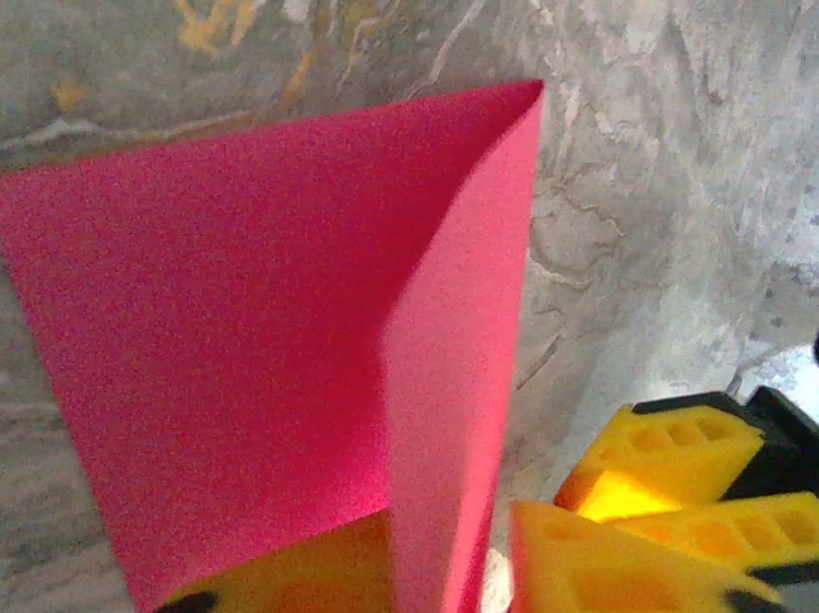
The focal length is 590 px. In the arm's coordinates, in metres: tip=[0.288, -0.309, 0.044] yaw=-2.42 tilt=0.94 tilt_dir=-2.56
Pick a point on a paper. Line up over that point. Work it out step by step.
Paper: at (229, 343)
Where the gripper would land: (357, 465)
Offset right in the picture ≈ -0.016 m
Offset up in the picture ≈ 0.036 m
Picture right, in the arm's axes = (cos(yaw), sin(yaw)) = (cos(-2.42), sin(-2.42)) = (-0.751, -0.661)
Picture up, in the arm's axes = (-sin(yaw), cos(yaw)) = (0.661, -0.751)
Move = offset right × picture right + offset up × picture up = -0.016 × (-0.751, -0.661) + 0.036 × (0.661, -0.751) = (0.036, -0.016) m
Target = tip + move = (0.288, -0.309) + (0.036, -0.016) = (0.324, -0.325) m
Length of the move = √(0.036² + (-0.016)²) = 0.039 m
Lined up to begin with (within 0.02 m)? 0.039 ≥ 0.02, so no
